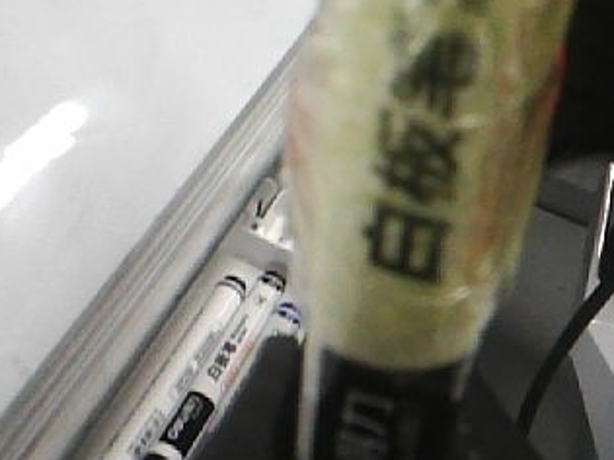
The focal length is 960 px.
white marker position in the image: [441, 96]
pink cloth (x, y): not in this picture
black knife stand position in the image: not in view
